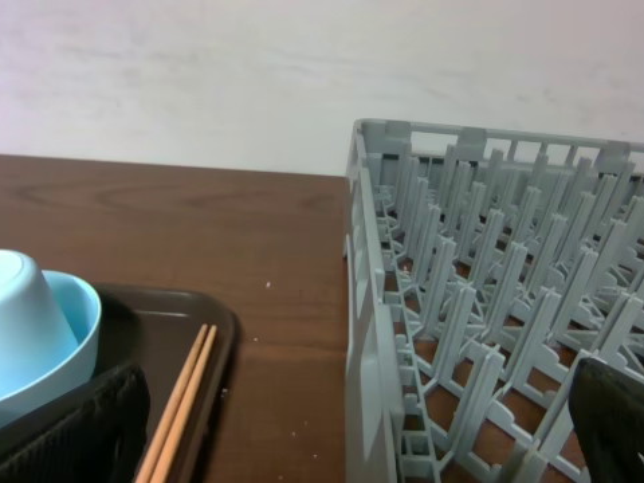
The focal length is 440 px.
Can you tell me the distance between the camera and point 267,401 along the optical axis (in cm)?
29.2

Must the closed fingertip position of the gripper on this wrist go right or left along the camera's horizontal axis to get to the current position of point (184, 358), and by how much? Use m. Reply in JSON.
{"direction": "left", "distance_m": 0.103}

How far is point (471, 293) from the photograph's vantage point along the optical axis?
262 mm

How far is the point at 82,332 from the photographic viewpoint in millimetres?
298

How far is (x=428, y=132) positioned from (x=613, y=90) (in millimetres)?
263

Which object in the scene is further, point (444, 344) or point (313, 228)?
point (313, 228)

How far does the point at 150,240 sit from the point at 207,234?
5.5 centimetres

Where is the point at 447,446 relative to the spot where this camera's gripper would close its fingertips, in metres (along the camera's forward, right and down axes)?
(0.166, 0.071, 0.091)

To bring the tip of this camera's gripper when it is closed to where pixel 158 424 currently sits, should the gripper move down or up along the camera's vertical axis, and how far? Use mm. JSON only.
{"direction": "down", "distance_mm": 73}

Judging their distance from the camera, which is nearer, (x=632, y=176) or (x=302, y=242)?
(x=302, y=242)

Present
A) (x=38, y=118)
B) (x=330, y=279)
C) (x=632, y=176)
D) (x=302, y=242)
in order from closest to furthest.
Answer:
(x=330, y=279) → (x=302, y=242) → (x=632, y=176) → (x=38, y=118)

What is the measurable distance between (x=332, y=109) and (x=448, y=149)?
0.16 meters

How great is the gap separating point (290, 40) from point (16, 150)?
398mm

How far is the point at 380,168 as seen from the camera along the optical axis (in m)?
0.54

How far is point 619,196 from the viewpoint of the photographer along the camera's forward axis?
491mm

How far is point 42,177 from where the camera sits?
55.5 cm

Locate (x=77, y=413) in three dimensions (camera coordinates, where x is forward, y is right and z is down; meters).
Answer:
(0.075, -0.041, 0.029)

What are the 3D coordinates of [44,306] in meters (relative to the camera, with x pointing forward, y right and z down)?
(0.255, -0.156, 0.037)

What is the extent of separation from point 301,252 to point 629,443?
38.0 cm

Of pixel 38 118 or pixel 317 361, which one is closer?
pixel 317 361

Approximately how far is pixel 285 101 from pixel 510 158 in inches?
11.50

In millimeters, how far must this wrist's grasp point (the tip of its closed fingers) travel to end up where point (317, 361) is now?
236

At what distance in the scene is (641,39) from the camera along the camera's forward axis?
515 millimetres

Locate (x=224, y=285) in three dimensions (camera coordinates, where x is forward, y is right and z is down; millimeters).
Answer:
(394, -86, 39)

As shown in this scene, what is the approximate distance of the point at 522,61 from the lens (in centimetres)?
53.1

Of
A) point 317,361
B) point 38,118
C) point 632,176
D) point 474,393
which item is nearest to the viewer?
point 474,393

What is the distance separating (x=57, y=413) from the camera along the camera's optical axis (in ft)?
0.24
